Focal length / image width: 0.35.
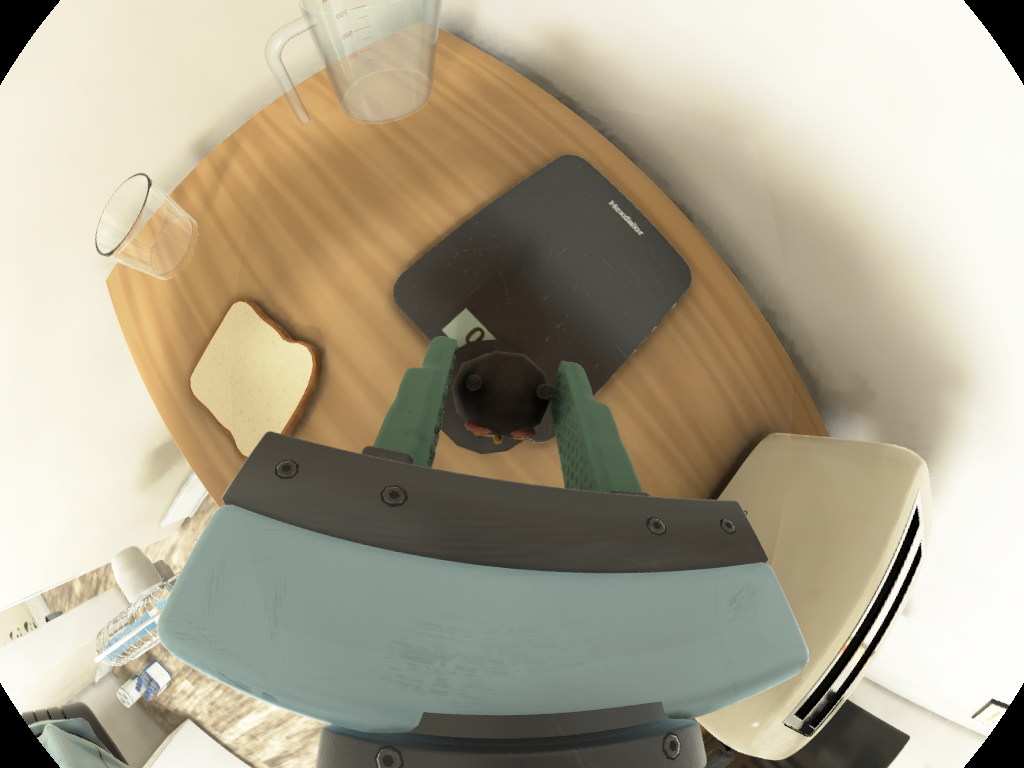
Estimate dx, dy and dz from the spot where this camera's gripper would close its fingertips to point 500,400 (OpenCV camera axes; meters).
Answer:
(-0.001, 0.012, -0.026)

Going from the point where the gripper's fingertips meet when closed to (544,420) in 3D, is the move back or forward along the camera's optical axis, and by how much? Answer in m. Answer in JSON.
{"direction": "forward", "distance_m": 0.109}

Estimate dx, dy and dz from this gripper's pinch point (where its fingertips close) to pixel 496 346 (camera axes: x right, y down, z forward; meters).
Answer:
(-0.006, -0.016, 0.060)

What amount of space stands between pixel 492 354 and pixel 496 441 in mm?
34

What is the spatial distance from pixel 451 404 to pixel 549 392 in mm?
97

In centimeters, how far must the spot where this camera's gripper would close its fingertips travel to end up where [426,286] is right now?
13.6

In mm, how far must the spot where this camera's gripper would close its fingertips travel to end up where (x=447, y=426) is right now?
70

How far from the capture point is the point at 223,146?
0.245 m

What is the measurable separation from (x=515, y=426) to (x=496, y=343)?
0.306ft

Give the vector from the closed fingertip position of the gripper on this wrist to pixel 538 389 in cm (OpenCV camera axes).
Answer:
(1.2, 0.8, -2.5)

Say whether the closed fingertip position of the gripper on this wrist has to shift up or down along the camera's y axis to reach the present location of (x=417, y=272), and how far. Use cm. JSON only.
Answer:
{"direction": "up", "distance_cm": 7.8}

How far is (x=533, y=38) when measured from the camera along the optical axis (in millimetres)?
268

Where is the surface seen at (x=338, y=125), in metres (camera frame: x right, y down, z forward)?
(-0.177, -0.264, 0.268)

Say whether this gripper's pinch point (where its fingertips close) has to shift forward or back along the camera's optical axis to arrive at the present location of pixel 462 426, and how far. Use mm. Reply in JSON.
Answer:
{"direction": "forward", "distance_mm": 53}

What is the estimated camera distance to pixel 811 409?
1.090 feet

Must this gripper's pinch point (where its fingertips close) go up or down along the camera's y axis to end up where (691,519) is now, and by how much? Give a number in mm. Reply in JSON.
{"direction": "down", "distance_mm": 36}

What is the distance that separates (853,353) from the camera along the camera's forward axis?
26.4cm

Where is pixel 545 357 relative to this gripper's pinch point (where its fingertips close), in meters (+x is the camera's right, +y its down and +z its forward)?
(0.028, -0.014, 0.112)

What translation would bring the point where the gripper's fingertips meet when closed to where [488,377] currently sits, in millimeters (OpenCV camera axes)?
(-6, 4, -25)

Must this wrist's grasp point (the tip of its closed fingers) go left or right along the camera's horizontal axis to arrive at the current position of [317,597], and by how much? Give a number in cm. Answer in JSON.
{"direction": "left", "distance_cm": 2.3}
